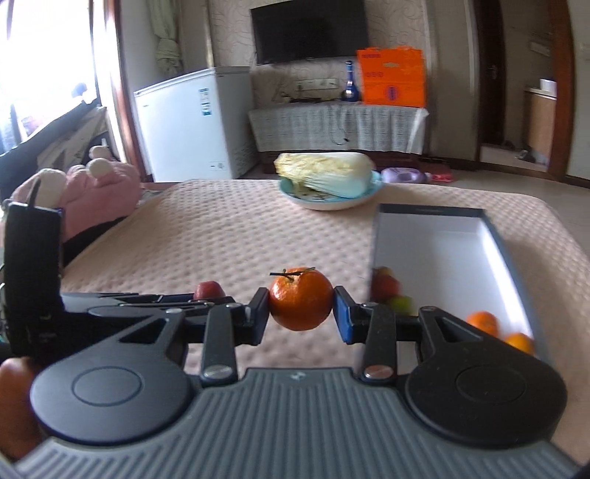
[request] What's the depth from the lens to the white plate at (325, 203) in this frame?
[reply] About 453mm
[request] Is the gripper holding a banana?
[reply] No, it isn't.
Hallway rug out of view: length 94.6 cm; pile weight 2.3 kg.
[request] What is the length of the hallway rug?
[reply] The hallway rug is 94.6 cm long.
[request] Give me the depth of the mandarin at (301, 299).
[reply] About 120mm
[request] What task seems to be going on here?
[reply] Picking up and sorting fruit.
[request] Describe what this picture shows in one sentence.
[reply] A black gripper holds an orange fruit by its stem area above a table with a quilted cover, where a leafy cabbage sits on a plate and more fruit lies in a shallow box, with a living room behind.
